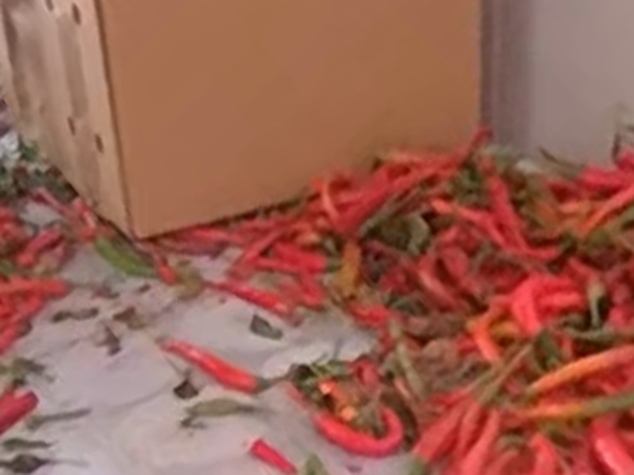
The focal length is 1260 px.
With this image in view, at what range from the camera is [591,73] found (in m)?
0.88

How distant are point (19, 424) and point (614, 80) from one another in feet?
1.52

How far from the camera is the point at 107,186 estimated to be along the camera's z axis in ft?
2.68

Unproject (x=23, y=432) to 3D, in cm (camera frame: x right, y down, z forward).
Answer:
(-14.6, 9.7, 61.1)

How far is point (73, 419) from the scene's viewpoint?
62.7 centimetres

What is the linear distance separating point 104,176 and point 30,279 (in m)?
0.10

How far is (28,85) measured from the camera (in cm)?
96.4

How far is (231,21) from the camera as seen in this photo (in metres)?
0.81

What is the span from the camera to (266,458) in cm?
58.2

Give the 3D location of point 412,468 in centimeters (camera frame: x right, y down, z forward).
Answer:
(4.3, 10.3, 56.2)

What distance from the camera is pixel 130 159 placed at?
2.706 feet

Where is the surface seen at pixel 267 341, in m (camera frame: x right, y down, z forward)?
(-0.028, 0.058, 0.703)

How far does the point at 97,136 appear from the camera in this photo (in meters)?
0.81

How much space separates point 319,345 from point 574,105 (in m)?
0.30

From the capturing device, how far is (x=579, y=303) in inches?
25.95

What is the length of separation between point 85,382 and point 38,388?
2.5cm
